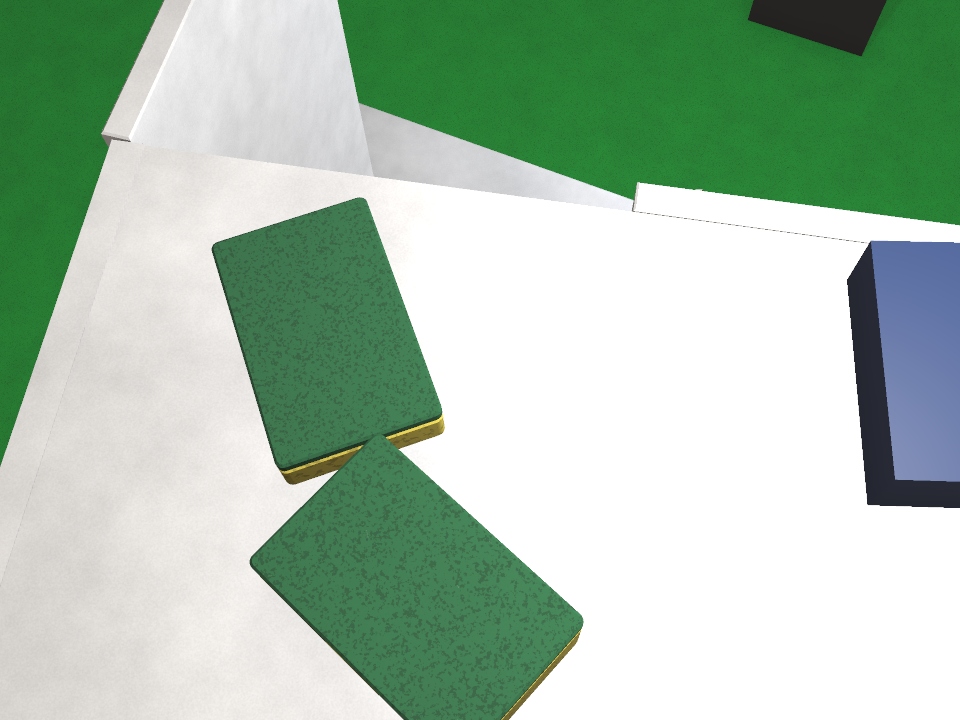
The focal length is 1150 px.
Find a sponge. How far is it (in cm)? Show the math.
Pixel: (417, 592)
Opposite edges: (309, 500), (526, 698)
Size in pixels = √((526 − 309)² + (698 − 500)²) = 294 px
True size ≈ 9.9 cm
Distance from the camera = focal length × true size ÷ size in pixels = 1150 × 9.9 ÷ 294 = 38.7 cm
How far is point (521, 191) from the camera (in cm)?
111.3
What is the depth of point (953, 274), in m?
0.429
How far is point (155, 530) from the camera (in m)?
0.433
